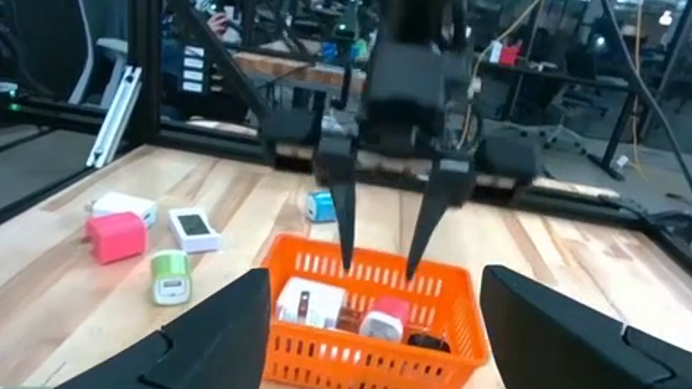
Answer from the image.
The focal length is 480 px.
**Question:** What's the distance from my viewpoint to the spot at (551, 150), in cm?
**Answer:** about 398.4 centimetres

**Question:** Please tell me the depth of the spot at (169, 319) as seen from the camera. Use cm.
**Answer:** about 35.2 centimetres

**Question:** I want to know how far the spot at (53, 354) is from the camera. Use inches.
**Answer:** about 11.9 inches

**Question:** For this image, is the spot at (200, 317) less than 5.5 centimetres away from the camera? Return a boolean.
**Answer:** false

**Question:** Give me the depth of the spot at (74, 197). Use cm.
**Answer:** about 50.3 centimetres

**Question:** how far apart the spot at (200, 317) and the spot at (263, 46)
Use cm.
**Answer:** about 191.1 centimetres

